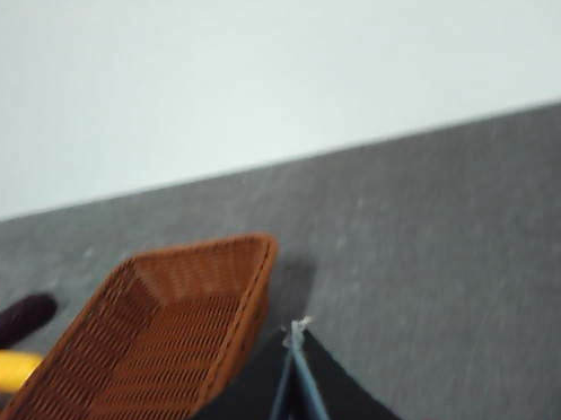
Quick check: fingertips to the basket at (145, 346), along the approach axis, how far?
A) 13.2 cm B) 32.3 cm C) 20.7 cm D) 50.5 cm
B)
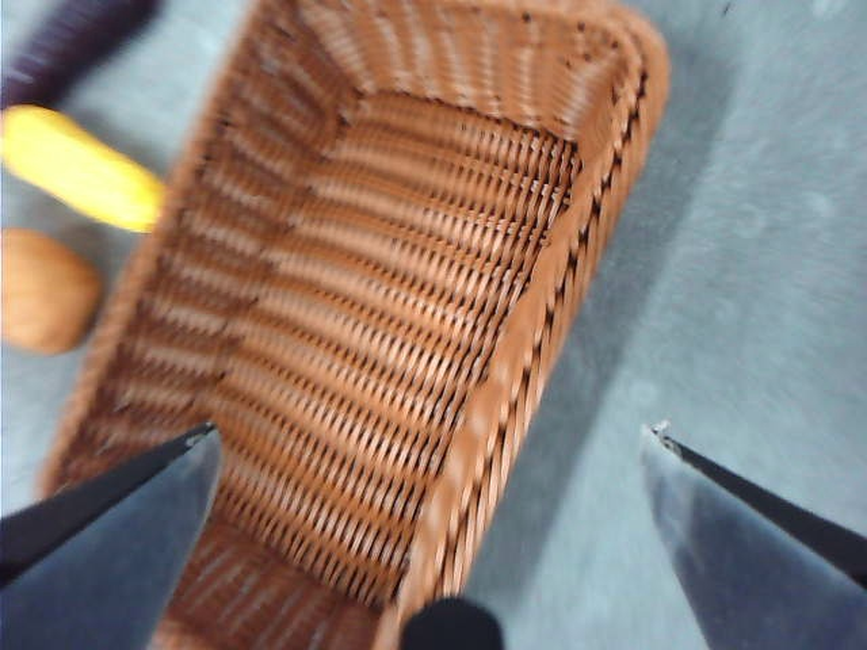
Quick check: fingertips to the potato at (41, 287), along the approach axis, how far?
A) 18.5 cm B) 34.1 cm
A)
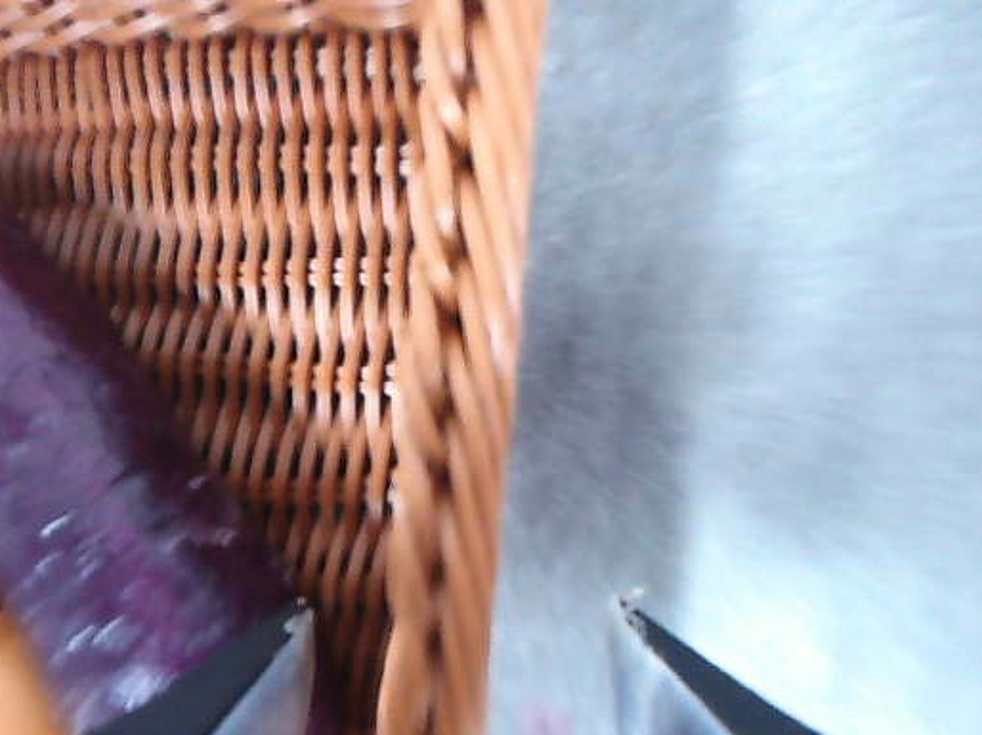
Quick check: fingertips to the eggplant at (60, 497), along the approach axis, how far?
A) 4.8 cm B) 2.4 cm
B)
